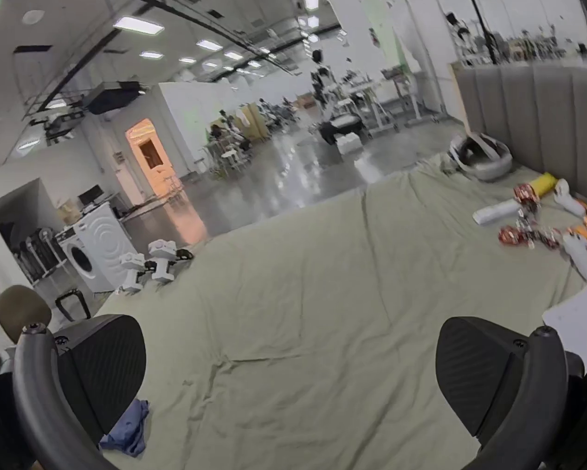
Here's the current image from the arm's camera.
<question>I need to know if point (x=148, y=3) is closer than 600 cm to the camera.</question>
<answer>Yes.</answer>
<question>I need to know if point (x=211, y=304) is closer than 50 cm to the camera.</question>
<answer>No.</answer>
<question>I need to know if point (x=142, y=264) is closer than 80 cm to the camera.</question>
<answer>No.</answer>
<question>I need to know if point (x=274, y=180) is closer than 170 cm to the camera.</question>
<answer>No.</answer>
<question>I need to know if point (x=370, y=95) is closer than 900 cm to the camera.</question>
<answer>Yes.</answer>
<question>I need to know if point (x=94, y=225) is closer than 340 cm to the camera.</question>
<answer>Yes.</answer>
